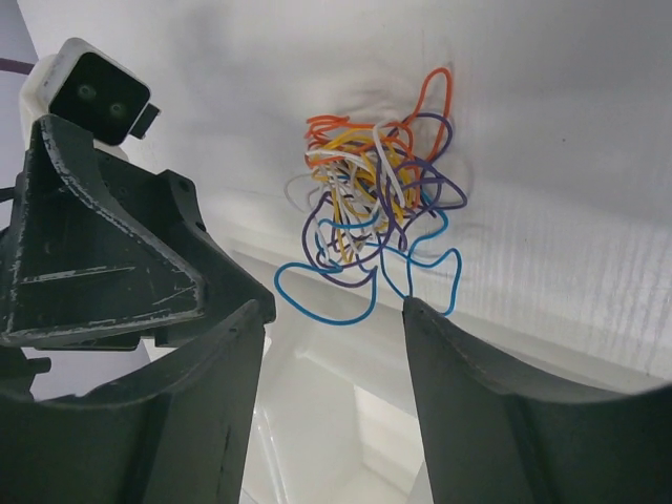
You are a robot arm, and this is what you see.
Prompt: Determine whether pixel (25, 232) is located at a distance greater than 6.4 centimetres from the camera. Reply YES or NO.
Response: YES

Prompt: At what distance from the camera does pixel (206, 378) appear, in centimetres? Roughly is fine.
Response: 8 centimetres

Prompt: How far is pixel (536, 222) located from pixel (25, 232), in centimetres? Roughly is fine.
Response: 21 centimetres

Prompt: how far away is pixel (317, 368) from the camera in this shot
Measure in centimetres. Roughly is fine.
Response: 27 centimetres

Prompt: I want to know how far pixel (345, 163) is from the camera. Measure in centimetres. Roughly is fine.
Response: 22 centimetres

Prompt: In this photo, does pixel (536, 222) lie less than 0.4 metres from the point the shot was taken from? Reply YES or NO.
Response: YES

